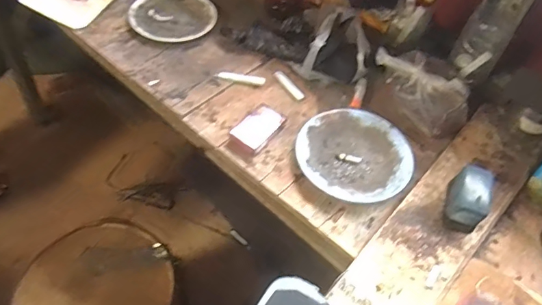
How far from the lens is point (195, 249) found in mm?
1478

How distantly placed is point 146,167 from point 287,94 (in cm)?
89.9

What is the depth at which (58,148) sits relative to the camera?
5.317 feet

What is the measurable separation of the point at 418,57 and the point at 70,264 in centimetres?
87.6

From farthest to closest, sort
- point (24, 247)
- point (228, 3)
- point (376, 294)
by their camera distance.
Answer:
point (24, 247)
point (228, 3)
point (376, 294)

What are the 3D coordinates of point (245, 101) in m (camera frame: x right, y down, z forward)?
(-0.047, -0.094, 0.832)

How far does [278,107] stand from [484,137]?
377mm

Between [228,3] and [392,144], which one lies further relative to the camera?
[228,3]

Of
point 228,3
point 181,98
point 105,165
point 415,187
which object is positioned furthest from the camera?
point 105,165

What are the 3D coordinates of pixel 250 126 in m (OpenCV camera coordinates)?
(-0.036, -0.046, 0.780)

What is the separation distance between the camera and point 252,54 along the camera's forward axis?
2.946 feet

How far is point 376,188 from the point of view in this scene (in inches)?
28.13

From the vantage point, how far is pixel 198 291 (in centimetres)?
144.2

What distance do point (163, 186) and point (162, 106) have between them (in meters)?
0.80

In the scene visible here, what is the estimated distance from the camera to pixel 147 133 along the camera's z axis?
1638mm

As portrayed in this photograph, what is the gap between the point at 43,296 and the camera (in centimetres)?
99.6

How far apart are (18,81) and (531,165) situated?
1.73 meters

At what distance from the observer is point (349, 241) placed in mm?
681

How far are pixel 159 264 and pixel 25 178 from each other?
2.467ft

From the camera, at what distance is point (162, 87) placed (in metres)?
0.83

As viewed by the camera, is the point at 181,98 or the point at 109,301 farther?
the point at 109,301

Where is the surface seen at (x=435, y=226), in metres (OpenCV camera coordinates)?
(0.256, 0.115, 0.686)
